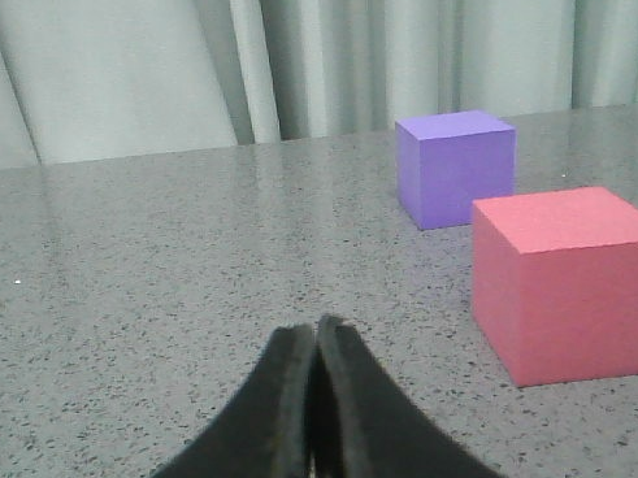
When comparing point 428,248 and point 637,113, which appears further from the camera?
point 637,113

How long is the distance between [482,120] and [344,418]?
0.362m

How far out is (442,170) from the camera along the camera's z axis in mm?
392

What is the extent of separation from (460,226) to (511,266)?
16.3 centimetres

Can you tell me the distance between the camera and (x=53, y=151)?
636 mm

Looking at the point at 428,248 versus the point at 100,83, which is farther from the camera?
the point at 100,83

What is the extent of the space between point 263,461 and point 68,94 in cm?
61.6

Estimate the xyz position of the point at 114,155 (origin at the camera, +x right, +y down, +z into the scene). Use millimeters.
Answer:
(-206, -85, 641)

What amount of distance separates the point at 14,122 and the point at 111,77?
0.103 metres

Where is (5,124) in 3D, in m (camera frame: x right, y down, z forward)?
(-0.301, -0.110, 0.610)

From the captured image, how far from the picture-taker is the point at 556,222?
25.4 cm

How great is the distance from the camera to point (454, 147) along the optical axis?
38.7cm

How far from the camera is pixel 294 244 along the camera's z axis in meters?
0.402

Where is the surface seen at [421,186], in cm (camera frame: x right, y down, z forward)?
(6.4, -3.3, 39.4)

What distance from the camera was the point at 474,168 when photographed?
394mm

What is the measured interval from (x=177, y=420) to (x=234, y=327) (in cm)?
6.8

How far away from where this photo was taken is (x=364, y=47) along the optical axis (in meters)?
0.649

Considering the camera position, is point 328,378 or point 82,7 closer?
point 328,378

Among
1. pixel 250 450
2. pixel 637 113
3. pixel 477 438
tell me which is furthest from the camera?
pixel 637 113

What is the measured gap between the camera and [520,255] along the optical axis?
0.232m

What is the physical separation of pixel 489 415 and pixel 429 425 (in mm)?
174

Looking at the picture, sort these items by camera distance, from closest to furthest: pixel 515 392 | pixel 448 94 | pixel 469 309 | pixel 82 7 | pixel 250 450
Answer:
pixel 250 450
pixel 515 392
pixel 469 309
pixel 82 7
pixel 448 94

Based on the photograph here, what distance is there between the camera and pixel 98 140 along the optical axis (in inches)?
24.97
